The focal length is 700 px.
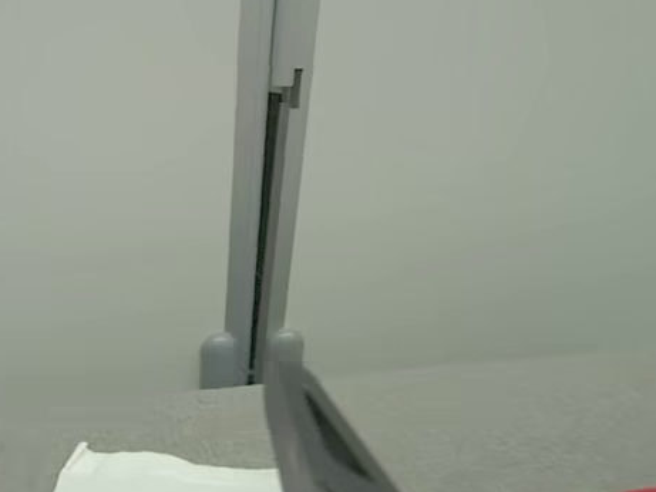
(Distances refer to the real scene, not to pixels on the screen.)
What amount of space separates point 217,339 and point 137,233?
0.151 m

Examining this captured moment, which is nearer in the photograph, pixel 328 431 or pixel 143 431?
pixel 328 431

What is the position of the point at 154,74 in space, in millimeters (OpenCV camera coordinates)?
(-155, -157, 636)

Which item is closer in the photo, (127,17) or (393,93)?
(127,17)

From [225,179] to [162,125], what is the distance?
0.273 feet

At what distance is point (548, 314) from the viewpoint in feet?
2.933

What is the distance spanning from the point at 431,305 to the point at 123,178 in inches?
14.91

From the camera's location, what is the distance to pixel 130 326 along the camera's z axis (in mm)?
708

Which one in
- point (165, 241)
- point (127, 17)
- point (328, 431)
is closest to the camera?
point (328, 431)

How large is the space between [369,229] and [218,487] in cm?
48.2

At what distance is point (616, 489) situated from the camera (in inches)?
13.92

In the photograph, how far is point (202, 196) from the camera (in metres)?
0.692

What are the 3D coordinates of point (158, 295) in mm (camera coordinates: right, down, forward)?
(-171, 49, 708)

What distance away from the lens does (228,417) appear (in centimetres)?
38.1

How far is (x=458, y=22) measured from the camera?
0.724m

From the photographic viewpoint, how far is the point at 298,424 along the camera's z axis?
0.304ft

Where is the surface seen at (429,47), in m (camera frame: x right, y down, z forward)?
(0.090, -0.184, 0.722)

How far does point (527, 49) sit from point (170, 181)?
1.199 feet

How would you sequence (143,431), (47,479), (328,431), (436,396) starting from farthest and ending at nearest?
(436,396)
(143,431)
(47,479)
(328,431)

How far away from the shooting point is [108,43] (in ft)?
2.006

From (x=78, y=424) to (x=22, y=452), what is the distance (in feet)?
0.131

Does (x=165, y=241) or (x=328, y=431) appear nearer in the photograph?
(x=328, y=431)

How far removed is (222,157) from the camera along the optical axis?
687 millimetres
